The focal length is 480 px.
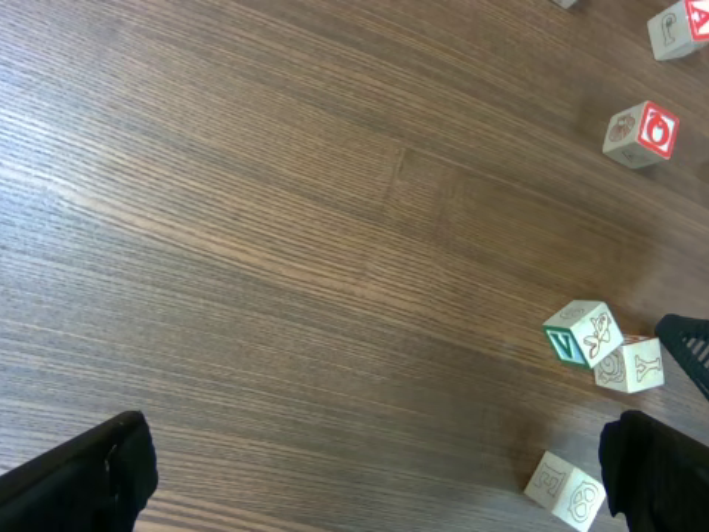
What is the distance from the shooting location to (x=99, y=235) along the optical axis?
0.244 meters

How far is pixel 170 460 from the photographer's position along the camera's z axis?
0.247 m

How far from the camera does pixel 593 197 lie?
317mm

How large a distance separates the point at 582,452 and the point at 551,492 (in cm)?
4.8

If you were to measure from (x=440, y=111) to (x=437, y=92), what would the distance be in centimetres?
1.2

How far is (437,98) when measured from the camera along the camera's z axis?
0.292 meters

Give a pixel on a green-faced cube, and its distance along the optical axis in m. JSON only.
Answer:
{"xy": [584, 333], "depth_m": 0.275}

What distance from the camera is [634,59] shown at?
33.1cm

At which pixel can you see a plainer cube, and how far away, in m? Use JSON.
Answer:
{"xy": [631, 364], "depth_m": 0.282}

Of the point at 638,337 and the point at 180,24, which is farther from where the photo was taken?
the point at 638,337

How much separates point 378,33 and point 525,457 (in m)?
0.276

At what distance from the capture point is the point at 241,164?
0.262 m

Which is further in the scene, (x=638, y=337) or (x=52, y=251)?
(x=638, y=337)

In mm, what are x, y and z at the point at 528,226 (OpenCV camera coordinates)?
(112, -25, 303)

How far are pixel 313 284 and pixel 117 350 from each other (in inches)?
4.05

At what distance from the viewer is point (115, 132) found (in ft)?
0.812

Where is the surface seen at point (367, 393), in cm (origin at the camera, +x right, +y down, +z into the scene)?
(0.8, 7.3, 27.3)

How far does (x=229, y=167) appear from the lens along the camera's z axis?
0.260 m
